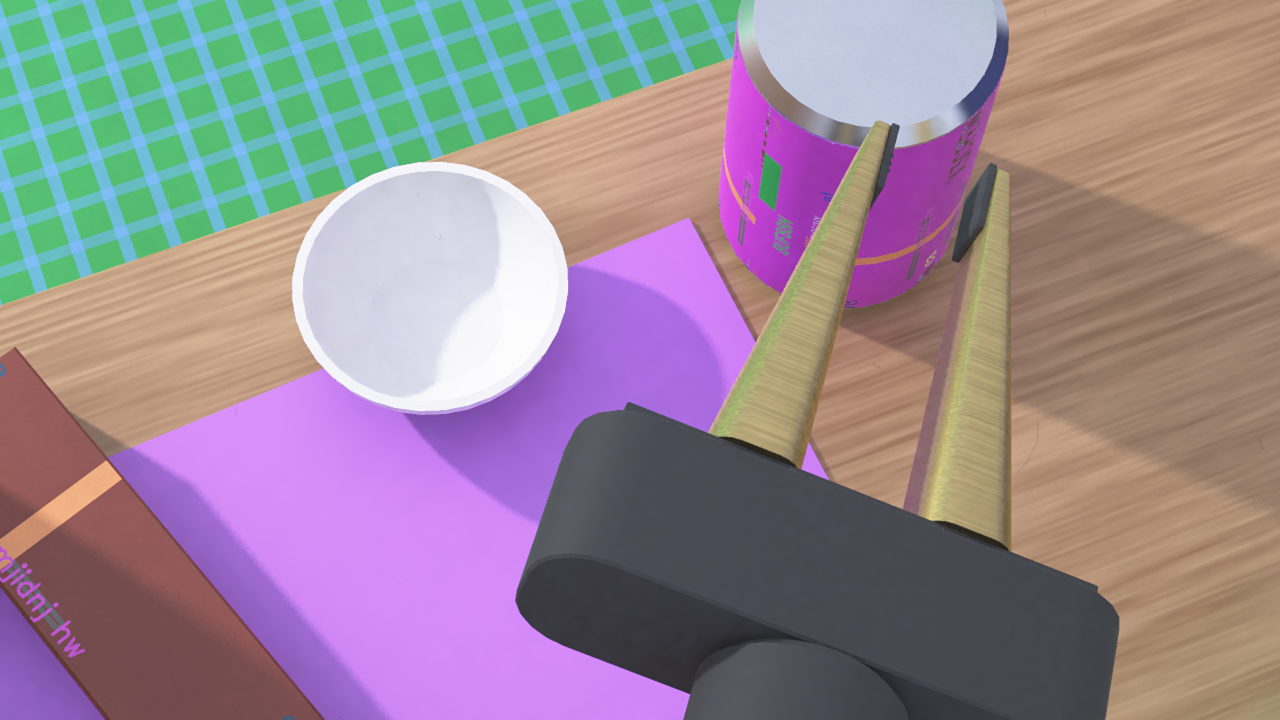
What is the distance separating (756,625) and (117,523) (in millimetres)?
249

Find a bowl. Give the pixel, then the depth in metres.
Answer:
(430, 287), 0.714 metres

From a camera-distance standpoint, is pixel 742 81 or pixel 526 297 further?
pixel 526 297

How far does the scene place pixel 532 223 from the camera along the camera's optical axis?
2.292ft

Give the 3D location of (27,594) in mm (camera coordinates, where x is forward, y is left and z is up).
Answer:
(641, 168, -64)

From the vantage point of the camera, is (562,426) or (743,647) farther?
(562,426)

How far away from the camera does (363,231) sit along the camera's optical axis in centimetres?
70.8

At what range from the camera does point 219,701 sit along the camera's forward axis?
0.630 metres

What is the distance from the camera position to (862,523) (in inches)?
19.05

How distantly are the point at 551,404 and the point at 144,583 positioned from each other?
134 mm

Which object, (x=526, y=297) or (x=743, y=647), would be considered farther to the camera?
(x=526, y=297)

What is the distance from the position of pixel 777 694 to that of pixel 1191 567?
27.0 cm

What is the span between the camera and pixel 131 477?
2.269 feet

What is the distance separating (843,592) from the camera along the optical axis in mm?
473

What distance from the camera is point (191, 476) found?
69.2 centimetres

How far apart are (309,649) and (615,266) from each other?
151 mm

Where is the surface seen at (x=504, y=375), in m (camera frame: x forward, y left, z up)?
(0.692, 0.040, -0.005)

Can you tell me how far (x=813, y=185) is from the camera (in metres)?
0.648
